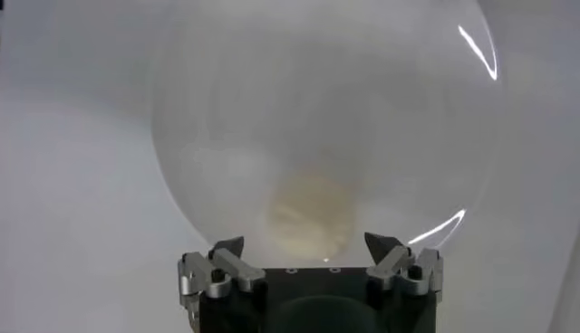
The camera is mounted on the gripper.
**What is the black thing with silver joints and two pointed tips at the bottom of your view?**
My gripper

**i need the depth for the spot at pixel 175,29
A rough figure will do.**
about 0.24 m

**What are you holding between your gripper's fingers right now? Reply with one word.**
Nothing

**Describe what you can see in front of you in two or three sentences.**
A clear, round, glossy cover or bowl sits on a pale grey-white surface, with bright reflections along its right side. A blurry, cream-coloured round shape shows through its lower part. My dark gripper with metal-jointed fingers is at the bottom of the view.

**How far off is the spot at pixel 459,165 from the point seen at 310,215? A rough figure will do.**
about 0.16 m

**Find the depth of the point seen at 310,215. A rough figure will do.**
about 0.28 m

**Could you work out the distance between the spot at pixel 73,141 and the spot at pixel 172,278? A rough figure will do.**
about 0.15 m

